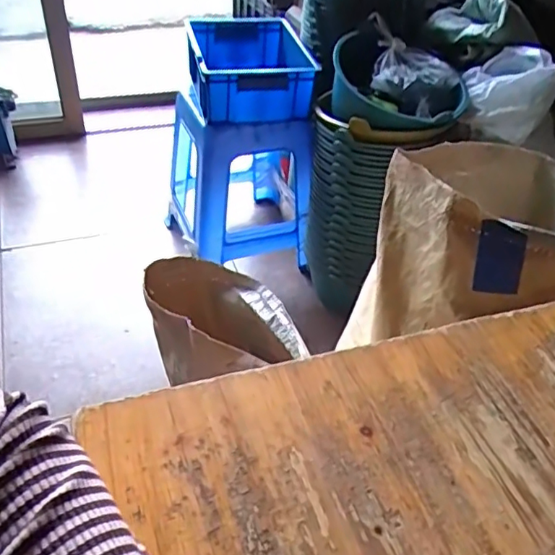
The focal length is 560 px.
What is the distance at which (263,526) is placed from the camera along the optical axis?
0.305 m

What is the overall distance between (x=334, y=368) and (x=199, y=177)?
45.38 inches

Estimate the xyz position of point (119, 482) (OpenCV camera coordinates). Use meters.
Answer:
(-0.090, 0.117, 0.321)

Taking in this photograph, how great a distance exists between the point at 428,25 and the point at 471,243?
2.619 ft

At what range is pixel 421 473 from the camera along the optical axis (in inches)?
13.15

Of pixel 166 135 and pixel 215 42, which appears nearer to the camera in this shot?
pixel 215 42

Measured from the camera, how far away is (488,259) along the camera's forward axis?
67.1 cm

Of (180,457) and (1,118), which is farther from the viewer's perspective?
(1,118)

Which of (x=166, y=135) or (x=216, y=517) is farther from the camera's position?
(x=166, y=135)

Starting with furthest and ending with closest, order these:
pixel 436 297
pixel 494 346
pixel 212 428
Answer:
pixel 436 297
pixel 494 346
pixel 212 428

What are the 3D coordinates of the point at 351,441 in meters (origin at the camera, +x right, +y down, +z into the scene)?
(0.045, 0.100, 0.345)

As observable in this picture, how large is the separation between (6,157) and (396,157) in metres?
1.556

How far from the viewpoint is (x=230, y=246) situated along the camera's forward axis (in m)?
1.465

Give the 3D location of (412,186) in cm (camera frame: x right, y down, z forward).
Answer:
(17.8, -12.1, 74.3)

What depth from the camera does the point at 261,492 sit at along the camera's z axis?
31.9cm

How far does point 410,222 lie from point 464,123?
0.586m

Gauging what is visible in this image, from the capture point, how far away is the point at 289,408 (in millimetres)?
360

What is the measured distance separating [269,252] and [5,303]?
2.293 ft

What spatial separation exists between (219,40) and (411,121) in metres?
0.600

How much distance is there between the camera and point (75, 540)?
0.793 ft

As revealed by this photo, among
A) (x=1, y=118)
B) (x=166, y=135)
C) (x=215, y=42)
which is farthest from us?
(x=166, y=135)

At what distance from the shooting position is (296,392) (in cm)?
37.1

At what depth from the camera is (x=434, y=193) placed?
0.697m
